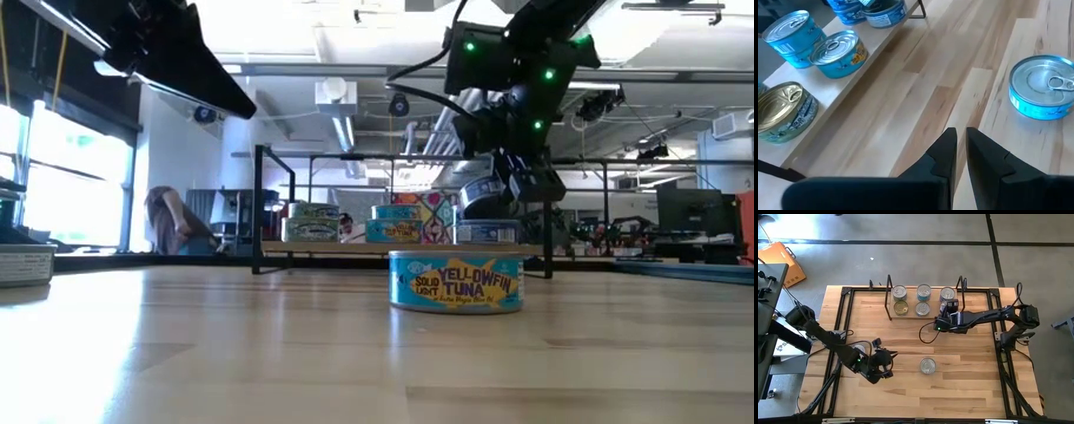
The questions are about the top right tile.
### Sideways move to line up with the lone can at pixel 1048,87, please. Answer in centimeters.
11.4 centimeters right.

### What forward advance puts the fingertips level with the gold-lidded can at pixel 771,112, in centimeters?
14.2 centimeters.

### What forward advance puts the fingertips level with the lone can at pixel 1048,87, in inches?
5.4 inches.

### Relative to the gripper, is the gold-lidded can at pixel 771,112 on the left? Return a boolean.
True

